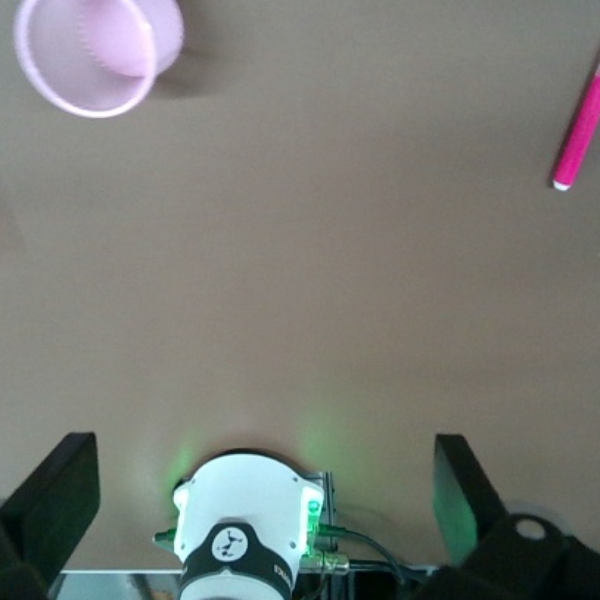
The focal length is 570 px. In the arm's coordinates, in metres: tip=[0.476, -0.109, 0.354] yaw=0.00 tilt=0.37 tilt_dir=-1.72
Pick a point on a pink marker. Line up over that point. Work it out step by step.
Pink marker: at (594, 103)
Spot straight below the gripper: (313, 139)
Offset right in the picture ≈ 0.229 m
Offset up in the picture ≈ 0.031 m
Picture right, in the arm's axes = (cos(yaw), sin(yaw)) = (cos(0.00), sin(0.00)) = (1.000, 0.000)
Picture up, in the arm's axes = (-sin(yaw), cos(yaw)) = (0.000, 1.000)
Move = offset right · picture right + offset up · picture up = 0.229 · (1.000, 0.000) + 0.031 · (0.000, 1.000) = (0.229, 0.031) m
New position = tip + move = (0.476, -0.109) + (0.229, 0.031) = (0.705, -0.078) m
Length of the move = √(0.229² + 0.031²) = 0.231 m
Already lined up (within 0.02 m)? 0.231 ≥ 0.02, so no
